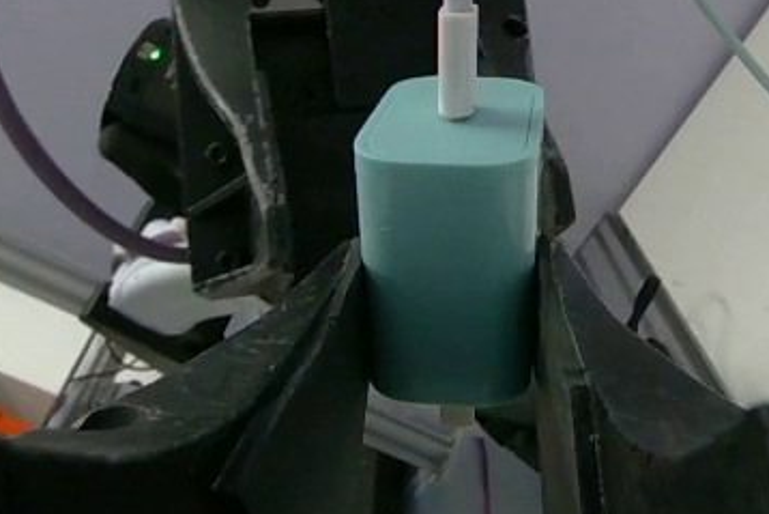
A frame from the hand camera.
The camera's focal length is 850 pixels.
### check: width of the teal plug at (445,186) < 0.04 m? Return a boolean.
True

### If you measured the teal plug at (445,186) with a tape, what would you get along its longest side? Give it in m. Roughly is fine.
At its longest, the teal plug at (445,186) measures roughly 0.04 m.

### How far is the teal plug at (445,186) from me, looking through this camera? Give it in m. Roughly is fine.
The teal plug at (445,186) sits 0.12 m from the camera.

